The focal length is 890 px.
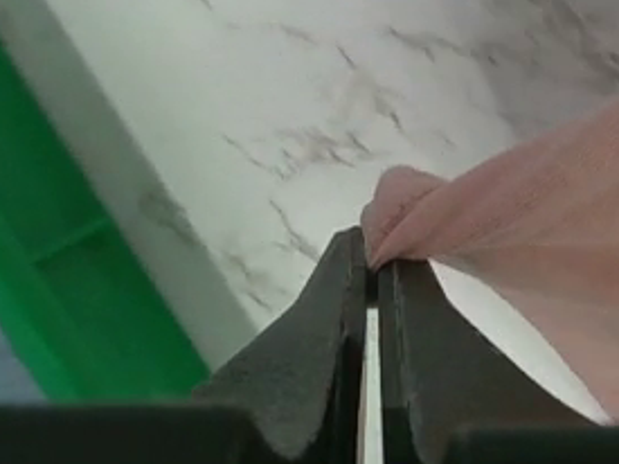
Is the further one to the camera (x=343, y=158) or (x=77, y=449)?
(x=343, y=158)

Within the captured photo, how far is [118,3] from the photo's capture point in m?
0.260

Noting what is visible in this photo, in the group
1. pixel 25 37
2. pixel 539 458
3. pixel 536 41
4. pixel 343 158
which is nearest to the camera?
pixel 539 458

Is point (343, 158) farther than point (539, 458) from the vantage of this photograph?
Yes

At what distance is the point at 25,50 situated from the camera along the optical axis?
280 millimetres

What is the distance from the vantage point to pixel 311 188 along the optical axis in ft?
0.835

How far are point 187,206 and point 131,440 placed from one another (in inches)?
9.51

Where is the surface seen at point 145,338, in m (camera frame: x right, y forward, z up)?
(-0.048, 0.271, -0.031)

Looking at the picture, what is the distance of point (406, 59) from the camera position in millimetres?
230

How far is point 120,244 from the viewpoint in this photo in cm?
28.3

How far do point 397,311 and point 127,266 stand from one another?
18.4 cm

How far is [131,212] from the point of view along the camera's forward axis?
28.4 centimetres

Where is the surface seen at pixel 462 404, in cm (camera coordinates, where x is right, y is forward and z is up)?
(1.4, 8.1, -1.6)

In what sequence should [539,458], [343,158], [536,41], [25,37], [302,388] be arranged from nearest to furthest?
[539,458]
[302,388]
[536,41]
[343,158]
[25,37]

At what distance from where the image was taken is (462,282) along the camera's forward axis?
9.56 inches

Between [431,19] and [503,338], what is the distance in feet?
0.294

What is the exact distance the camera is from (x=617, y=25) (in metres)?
0.205

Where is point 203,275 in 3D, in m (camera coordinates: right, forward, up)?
(-0.032, 0.280, -0.013)

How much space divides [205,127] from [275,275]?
0.049 m

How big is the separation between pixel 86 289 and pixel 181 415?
0.754 ft

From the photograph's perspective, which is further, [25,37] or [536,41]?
[25,37]

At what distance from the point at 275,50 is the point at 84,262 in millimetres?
83

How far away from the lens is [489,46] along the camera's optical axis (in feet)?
0.721
